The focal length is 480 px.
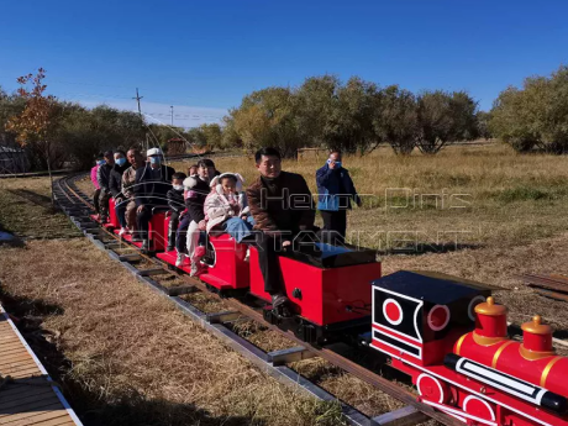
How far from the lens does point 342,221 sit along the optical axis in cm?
761

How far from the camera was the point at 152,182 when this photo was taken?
310 inches

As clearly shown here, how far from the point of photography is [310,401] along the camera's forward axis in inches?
136

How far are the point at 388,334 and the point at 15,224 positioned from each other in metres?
11.3

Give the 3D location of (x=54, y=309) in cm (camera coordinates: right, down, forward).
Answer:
(-282, 118, 596)

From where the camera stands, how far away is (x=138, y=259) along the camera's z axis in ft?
27.5

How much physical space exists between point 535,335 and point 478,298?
0.60 metres

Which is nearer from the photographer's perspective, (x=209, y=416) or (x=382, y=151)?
(x=209, y=416)

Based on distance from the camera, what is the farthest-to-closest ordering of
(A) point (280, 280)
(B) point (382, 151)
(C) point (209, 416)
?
(B) point (382, 151) → (A) point (280, 280) → (C) point (209, 416)

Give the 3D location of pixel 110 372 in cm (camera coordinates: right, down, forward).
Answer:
(-152, 140, 426)

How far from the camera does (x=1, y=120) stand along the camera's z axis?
3448cm

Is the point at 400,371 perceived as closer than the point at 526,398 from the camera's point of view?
No

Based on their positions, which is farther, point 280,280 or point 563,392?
point 280,280

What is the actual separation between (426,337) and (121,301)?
14.3ft

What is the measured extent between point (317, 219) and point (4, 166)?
26.9m

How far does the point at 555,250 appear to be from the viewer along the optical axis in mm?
8204

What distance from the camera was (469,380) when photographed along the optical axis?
9.31ft

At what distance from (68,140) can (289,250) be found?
113 ft

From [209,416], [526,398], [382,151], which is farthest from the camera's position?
[382,151]

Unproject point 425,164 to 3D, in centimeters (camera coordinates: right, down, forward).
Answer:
(589, -201, 2001)

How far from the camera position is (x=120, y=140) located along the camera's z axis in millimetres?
38333

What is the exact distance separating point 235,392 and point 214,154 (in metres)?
42.9

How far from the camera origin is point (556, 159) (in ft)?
76.4
